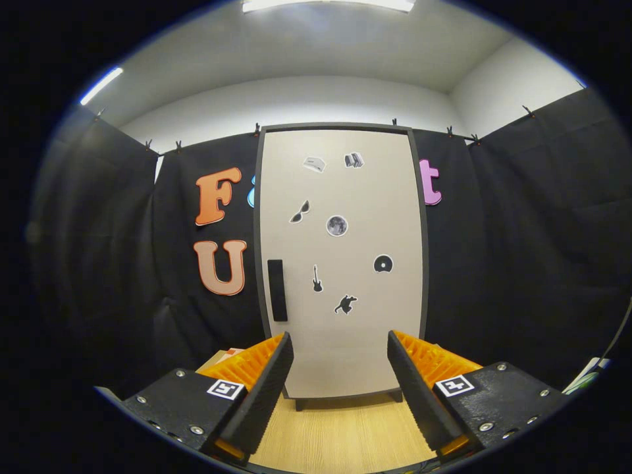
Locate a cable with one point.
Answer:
[618, 332]

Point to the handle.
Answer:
(277, 290)

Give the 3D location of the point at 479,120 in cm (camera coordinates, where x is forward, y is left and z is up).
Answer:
(110.9, -126.7, 112.5)

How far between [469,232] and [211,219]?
1332mm

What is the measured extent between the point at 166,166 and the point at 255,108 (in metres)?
0.685

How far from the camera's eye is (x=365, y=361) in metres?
0.340

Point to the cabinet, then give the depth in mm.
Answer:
(340, 197), 364 mm

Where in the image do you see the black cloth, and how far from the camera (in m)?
[505, 250], 0.765 m

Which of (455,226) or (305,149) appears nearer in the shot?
(305,149)

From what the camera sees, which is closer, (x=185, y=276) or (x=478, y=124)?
(x=185, y=276)

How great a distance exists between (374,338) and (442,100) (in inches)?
85.00

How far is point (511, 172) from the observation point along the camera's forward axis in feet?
2.323

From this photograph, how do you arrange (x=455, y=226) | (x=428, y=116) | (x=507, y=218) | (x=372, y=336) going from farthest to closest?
(x=428, y=116)
(x=455, y=226)
(x=507, y=218)
(x=372, y=336)

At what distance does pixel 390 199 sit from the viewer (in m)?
0.361

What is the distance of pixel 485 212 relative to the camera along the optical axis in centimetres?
90.8

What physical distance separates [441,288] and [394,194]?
0.878 meters

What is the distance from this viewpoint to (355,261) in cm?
35.6

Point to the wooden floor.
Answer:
(335, 434)

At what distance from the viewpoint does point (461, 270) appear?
956 millimetres

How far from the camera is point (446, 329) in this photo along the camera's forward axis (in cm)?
93.6

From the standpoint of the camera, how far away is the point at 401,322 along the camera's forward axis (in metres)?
0.343

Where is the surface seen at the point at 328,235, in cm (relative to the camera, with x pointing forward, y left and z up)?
(36.1, -2.1, 0.3)
